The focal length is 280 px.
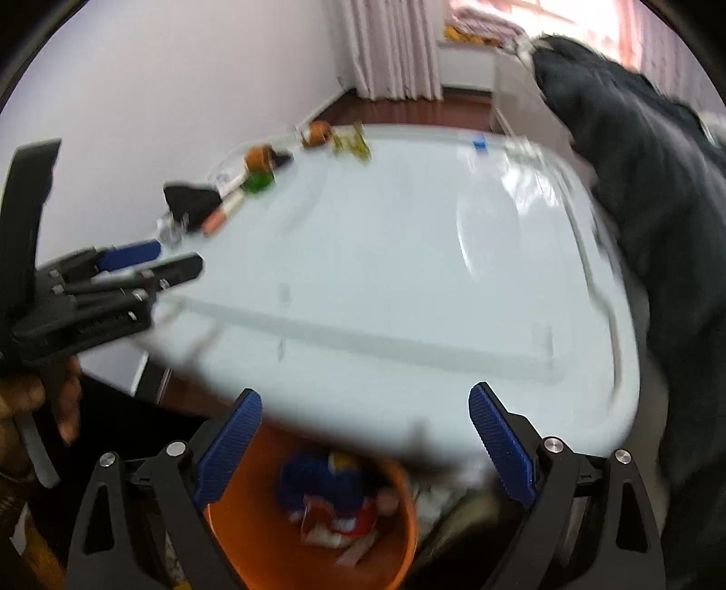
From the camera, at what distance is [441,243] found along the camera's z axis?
0.247 m

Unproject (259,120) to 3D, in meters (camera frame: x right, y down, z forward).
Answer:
(-0.415, -0.762, 0.841)

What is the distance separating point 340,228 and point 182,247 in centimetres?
22.9

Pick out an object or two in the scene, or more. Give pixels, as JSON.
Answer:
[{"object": "orange bin", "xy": [399, 545]}]

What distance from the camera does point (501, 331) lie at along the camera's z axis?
0.630 feet

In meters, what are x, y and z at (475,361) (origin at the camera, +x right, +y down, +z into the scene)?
(0.077, 0.032, 0.184)

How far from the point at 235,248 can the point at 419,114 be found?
155.1 cm

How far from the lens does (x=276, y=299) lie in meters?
0.239

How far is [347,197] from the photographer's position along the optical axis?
1.010ft

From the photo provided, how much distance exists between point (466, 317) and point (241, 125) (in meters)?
1.025

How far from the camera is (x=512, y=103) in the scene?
0.690 meters

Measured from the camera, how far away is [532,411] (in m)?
0.156

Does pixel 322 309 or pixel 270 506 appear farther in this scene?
pixel 270 506

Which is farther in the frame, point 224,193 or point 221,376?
point 224,193

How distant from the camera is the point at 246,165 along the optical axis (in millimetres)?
361

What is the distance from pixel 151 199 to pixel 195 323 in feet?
1.859

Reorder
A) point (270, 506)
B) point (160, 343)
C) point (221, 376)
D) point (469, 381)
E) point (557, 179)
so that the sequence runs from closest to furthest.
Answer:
point (469, 381) < point (221, 376) < point (160, 343) < point (557, 179) < point (270, 506)

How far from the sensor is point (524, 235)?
239 millimetres
